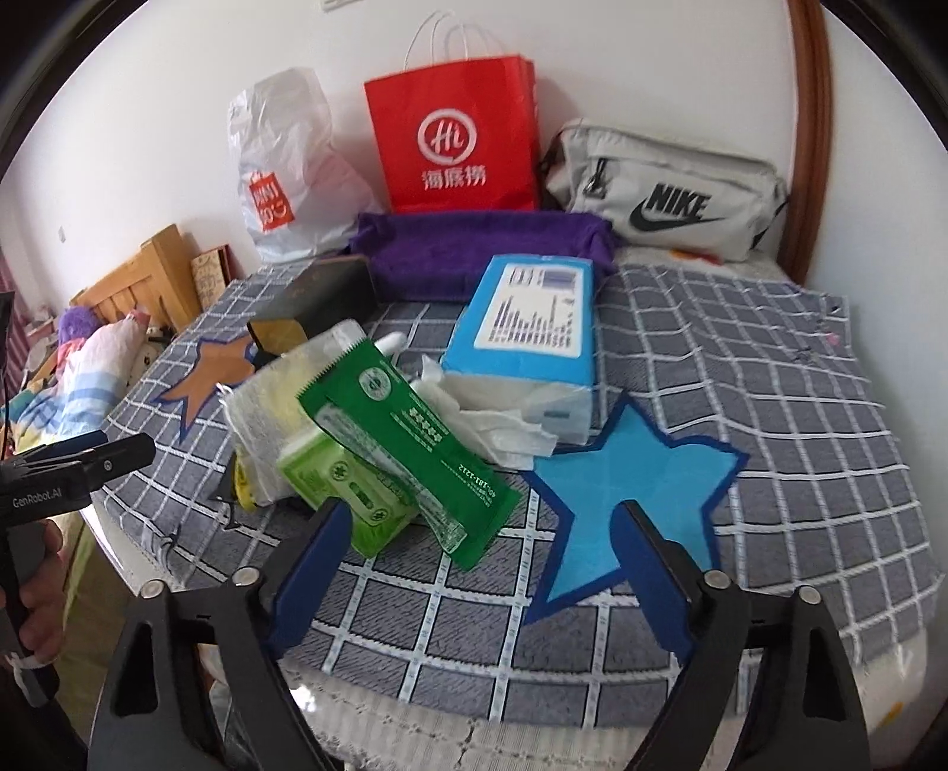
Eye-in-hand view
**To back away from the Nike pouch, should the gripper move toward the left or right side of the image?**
left

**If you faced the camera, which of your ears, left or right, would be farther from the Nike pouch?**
right

